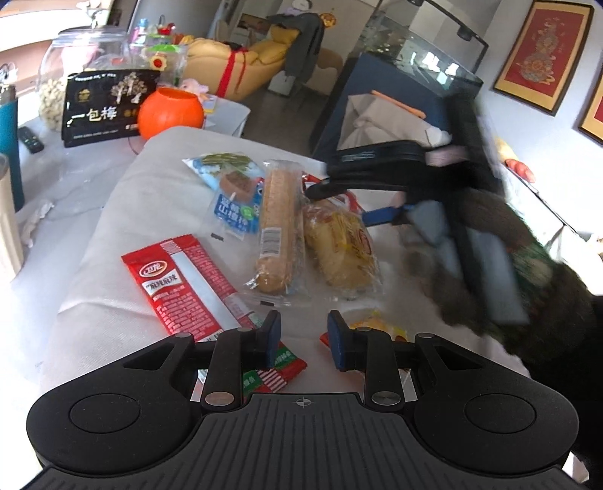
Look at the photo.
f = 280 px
The nearer to the camera, of the point at (x=245, y=200) and the point at (x=241, y=396), is the point at (x=241, y=396).
The z-distance from the camera to the point at (x=460, y=204) is 7.0 inches.
Seen from the camera, the point at (x=526, y=138) lies further off than the point at (x=294, y=264) by about 40.4 inches.
The depth at the point at (x=144, y=346) is 5.6 inches.
